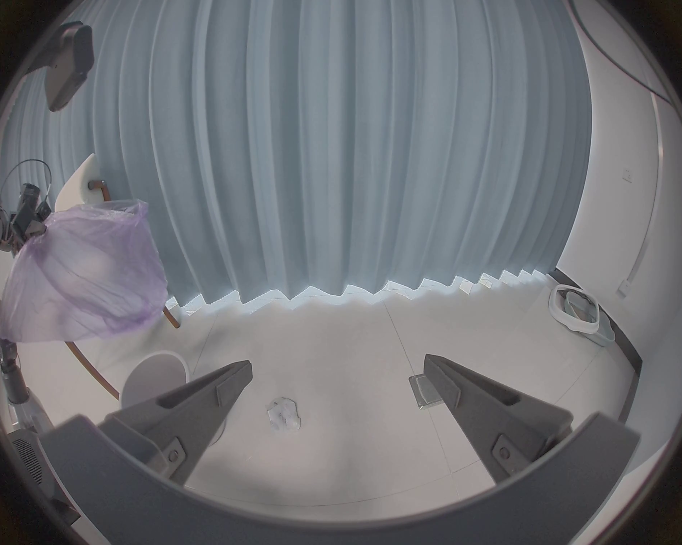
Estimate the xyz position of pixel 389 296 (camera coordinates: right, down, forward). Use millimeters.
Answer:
(231, 116, 879)

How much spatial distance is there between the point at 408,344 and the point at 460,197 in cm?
61.9

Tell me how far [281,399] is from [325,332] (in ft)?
0.98

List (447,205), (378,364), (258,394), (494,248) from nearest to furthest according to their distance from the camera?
(258,394)
(378,364)
(447,205)
(494,248)

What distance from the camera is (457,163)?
22.74 inches

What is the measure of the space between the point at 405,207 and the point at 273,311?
0.72 metres

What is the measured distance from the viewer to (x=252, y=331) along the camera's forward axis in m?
0.71

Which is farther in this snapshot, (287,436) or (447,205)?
(447,205)

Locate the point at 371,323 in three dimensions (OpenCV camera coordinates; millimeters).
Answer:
(125, 206, 748)

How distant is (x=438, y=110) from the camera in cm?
47.0

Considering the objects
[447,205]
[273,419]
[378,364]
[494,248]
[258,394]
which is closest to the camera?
[273,419]

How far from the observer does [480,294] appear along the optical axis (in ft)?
2.82

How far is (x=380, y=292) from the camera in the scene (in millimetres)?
904

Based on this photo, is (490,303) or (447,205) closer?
(447,205)

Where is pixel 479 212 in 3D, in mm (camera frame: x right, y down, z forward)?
(599, -258, 681)

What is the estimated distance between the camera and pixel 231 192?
0.57m

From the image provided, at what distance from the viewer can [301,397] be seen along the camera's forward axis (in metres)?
0.50

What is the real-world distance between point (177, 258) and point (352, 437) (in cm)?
97.4

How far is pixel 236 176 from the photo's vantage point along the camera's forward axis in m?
0.56

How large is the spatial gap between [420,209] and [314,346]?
2.184ft

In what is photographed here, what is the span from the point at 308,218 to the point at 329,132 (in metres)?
0.32

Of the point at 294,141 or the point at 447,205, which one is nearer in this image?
the point at 294,141

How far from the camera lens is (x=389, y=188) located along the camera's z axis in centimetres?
59.4
